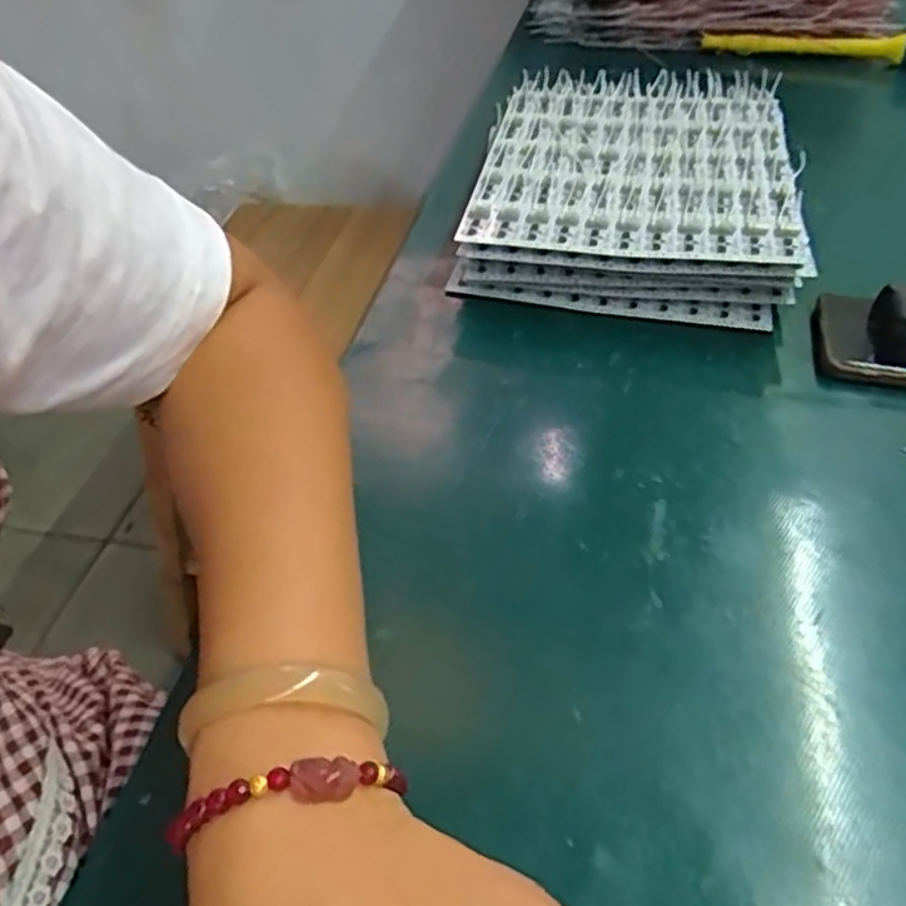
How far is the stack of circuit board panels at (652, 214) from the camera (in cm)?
56.9
